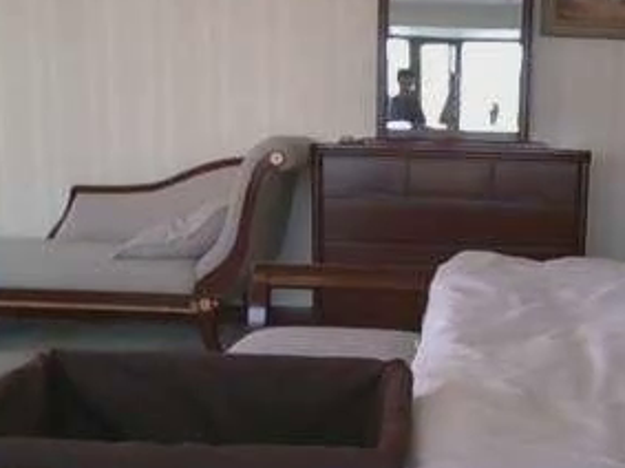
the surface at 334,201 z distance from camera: 3.55 meters
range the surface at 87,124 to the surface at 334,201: 1.27 meters
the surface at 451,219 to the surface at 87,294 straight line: 1.41 meters
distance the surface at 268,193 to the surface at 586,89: 1.50 meters
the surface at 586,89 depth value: 3.78 meters
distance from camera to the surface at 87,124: 4.13 meters
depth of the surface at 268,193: 3.41 meters
